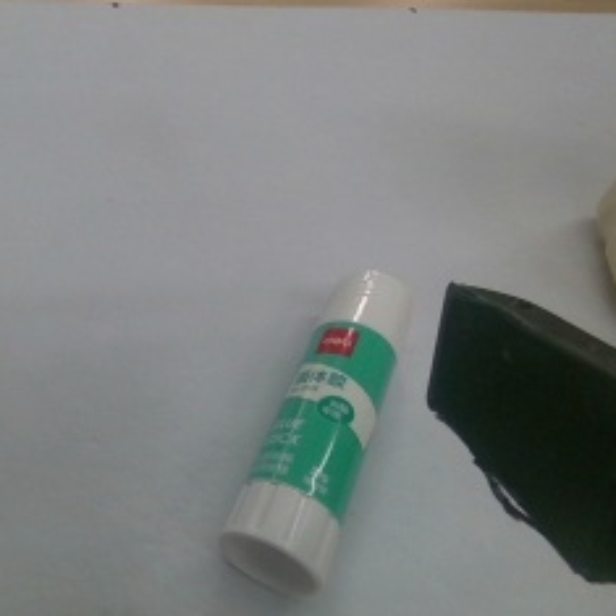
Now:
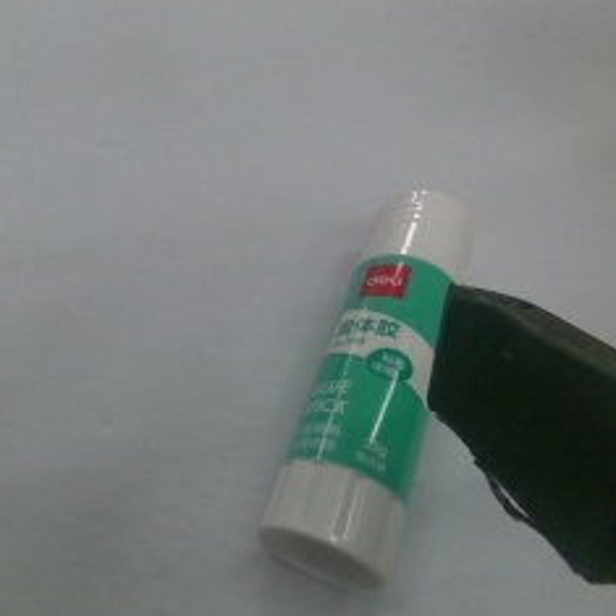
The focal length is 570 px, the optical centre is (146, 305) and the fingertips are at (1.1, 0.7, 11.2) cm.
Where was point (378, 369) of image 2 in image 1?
[327, 412]
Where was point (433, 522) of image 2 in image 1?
[363, 546]
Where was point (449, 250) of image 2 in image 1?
[391, 321]
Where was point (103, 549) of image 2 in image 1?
[84, 547]
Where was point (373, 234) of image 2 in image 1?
[331, 303]
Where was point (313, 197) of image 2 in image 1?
[284, 267]
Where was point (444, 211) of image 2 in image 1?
[390, 289]
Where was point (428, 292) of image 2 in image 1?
[371, 354]
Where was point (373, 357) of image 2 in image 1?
[323, 402]
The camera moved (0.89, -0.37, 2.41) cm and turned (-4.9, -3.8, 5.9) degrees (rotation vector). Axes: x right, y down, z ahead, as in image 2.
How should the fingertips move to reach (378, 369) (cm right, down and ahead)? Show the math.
Same point in image 1: (327, 412)
Lens distortion: small
Without the rotation = (327, 412) rotated by (4.9, 3.8, -5.9) degrees = (375, 343)
Disparity in y = 343 - 369 = -26 px
Pixels from centre = 343 - 305 = 38 px
Depth = (focal length * move down - pixels from centre * move ahead) / disparity = (570 * (-0.37) - 38 * 2.41) / (-26) = (-210.9 - 91.58) / (-26) = -302.48 / (-26) = 11.6 cm
Right of the camera = (x - centre x) * depth / focal length = (378 - 146) * 11.6 / 570 = 4.7 cm
Down from the camera = (y - centre y) * depth / focal length = (369 - 305) * 11.6 / 570 = 1.3 cm
From the fingertips = (right, down, depth) - fingertips = (4.7, 1.3, 11.6) - (1.1, 0.7, 11.2) = (3.6, 0.6, 0.4) cm
Between the fingers? maybe
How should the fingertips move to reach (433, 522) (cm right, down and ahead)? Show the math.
Same point in image 1: (363, 546)
Lens distortion: small
Without the rotation = (363, 546) rotated by (4.9, 3.8, -5.9) degrees = (421, 471)
Disparity in y = 471 - 522 = -51 px
Pixels from centre = 471 - 305 = 166 px
Depth = (focal length * move down - pixels from centre * move ahead) / disparity = (570 * (-0.37) - 166 * 2.41) / (-51) = (-210.9 - 400.06) / (-51) = -610.96 / (-51) = 12.0 cm
Right of the camera = (x - centre x) * depth / focal length = (433 - 146) * 12.0 / 570 = 6.0 cm
Down from the camera = (y - centre y) * depth / focal length = (522 - 305) * 12.0 / 570 = 4.6 cm
From the fingertips = (right, down, depth) - fingertips = (6.0, 4.6, 12.0) - (1.1, 0.7, 11.2) = (4.9, 3.9, 0.8) cm
Between the fingers? no
